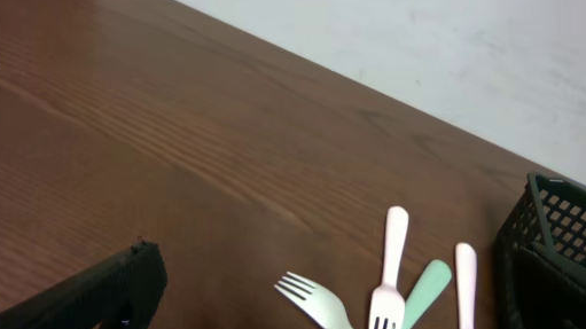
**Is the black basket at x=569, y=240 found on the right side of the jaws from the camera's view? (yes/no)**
Yes

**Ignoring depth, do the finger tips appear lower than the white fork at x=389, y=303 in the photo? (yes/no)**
No.

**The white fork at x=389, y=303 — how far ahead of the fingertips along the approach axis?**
Looks like 5.4 inches.

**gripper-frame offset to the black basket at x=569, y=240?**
It's 9.8 inches right, 8.0 inches down and 9.0 inches forward.

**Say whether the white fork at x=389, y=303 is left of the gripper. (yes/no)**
No

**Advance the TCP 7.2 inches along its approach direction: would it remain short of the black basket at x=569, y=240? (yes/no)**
Yes

